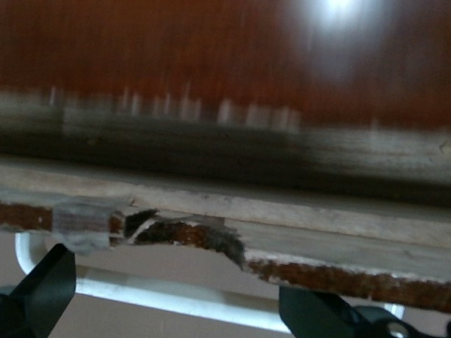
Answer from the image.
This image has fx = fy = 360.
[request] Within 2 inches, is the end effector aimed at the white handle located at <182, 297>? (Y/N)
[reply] Y
